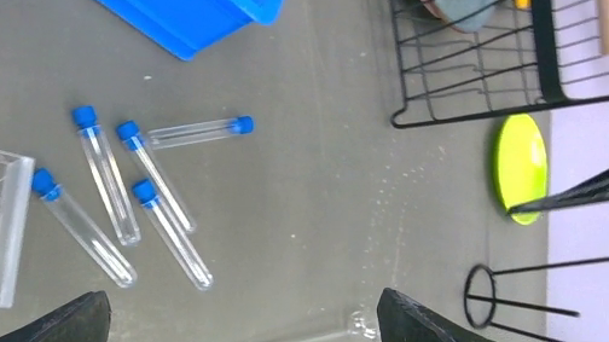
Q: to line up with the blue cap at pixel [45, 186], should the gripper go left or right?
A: Left.
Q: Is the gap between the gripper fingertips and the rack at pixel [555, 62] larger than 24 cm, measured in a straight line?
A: Yes.
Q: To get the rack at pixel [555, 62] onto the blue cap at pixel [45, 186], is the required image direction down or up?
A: Down.
